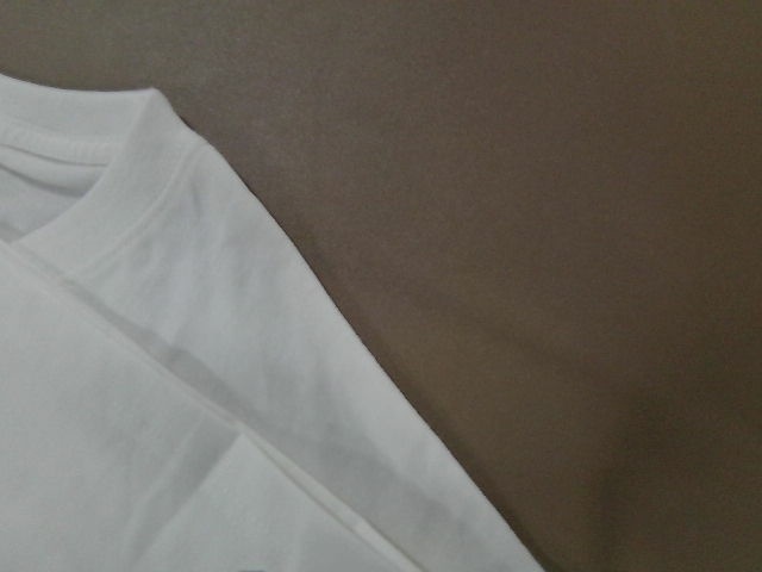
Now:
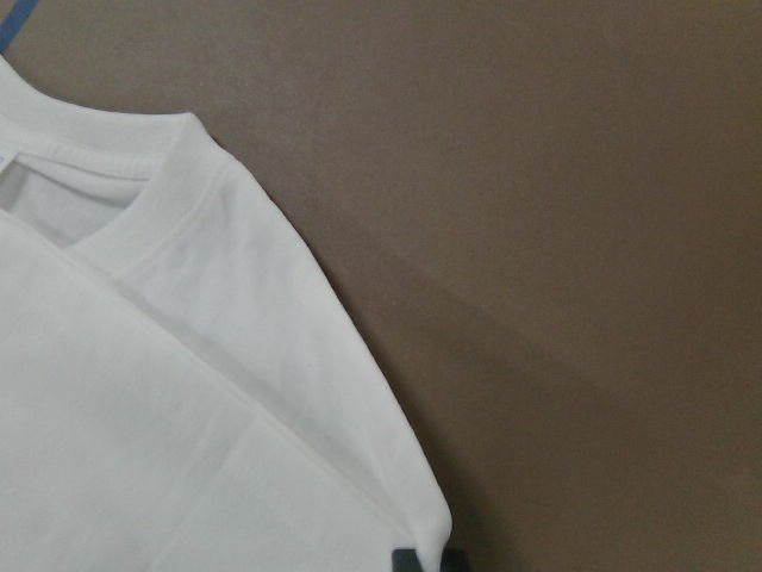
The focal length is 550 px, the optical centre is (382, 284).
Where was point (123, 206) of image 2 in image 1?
[78, 195]
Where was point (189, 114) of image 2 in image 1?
[154, 92]
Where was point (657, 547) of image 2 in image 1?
out of view
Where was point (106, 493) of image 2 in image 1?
[58, 525]
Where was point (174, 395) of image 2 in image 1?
[137, 411]
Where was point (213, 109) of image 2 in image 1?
[184, 87]
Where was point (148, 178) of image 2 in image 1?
[108, 164]
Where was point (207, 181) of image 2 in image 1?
[176, 168]
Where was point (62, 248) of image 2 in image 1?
[9, 243]
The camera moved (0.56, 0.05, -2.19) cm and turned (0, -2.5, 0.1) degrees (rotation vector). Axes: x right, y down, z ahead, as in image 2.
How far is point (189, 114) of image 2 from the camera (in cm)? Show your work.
Same point in image 1: (154, 92)
Lens distortion: small
Corrected for the turn = (154, 92) rotated by (0, 2.5, -0.1) degrees = (181, 96)
Parallax in y = 96 - 114 = -18 px
Pixels from centre = 96 - 284 = -188 px
Depth = (focal length · move down - pixels from centre · move ahead) / parallax = (550 · 0.05 - (-188) · (-2.19)) / (-18) = (27.5 - 411.72) / (-18) = -384.22 / (-18) = 21.3 cm
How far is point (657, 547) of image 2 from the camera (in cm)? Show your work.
Same point in image 1: out of view, so can't triangulate
Estimated depth ≈ 17.2 cm
